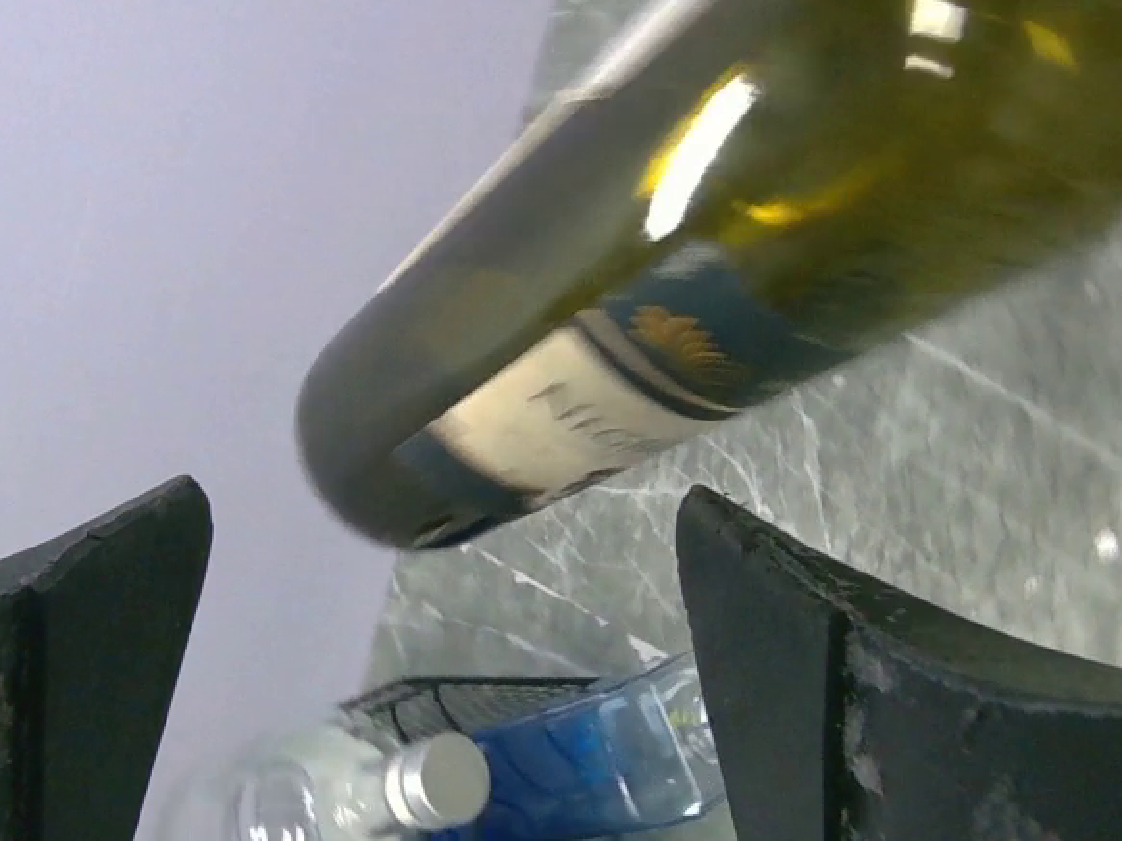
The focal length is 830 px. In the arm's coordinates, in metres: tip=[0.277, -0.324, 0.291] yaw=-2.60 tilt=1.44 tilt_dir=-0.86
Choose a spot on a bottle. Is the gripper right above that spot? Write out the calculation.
Bottle: pixel (882, 112)
Spot straight below the gripper: (1053, 662)
Gap right in the picture ≈ 0.083 m (measured parallel to the ground, though from here the point appears left of the landing spot)
Gap up in the picture ≈ 0.034 m
Picture right, in the arm's axes = (cos(yaw), sin(yaw)) = (cos(-2.60), sin(-2.60)) = (-0.857, -0.516)
Picture up, in the arm's axes = (-sin(yaw), cos(yaw)) = (0.516, -0.857)
Move = gap right × picture right + gap up × picture up = 0.083 × (-0.857, -0.516) + 0.034 × (0.516, -0.857) = (-0.054, -0.072) m
Goal = tip + move = (0.277, -0.324) + (-0.054, -0.072) = (0.223, -0.396) m
Distance to move = √((-0.054)² + (-0.072)²) = 0.090 m
Lined up (within 0.02 m)? 0.090 ≥ 0.02, so no
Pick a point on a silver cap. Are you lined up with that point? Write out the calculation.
Silver cap: pixel (439, 766)
Spot straight below the gripper: (1053, 662)
Gap right in the picture ≈ -0.167 m
Gap up in the picture ≈ -0.036 m
Picture right, in the arm's axes = (cos(yaw), sin(yaw)) = (cos(-2.60), sin(-2.60)) = (-0.857, -0.516)
Picture up, in the arm's axes = (-sin(yaw), cos(yaw)) = (0.516, -0.857)
Move = gap right × picture right + gap up × picture up = -0.167 × (-0.857, -0.516) + (-0.036) × (0.516, -0.857) = (0.125, 0.117) m
Goal = tip + move = (0.277, -0.324) + (0.125, 0.117) = (0.402, -0.207) m
Distance to move = √(0.125² + 0.117²) = 0.171 m
Lined up (within 0.02 m)? 0.171 ≥ 0.02, so no
